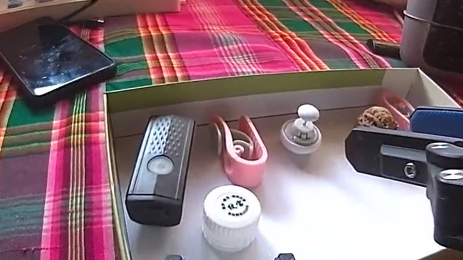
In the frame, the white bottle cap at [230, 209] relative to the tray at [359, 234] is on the left.
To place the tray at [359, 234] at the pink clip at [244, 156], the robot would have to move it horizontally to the left in the image.
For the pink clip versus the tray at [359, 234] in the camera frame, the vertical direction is up.
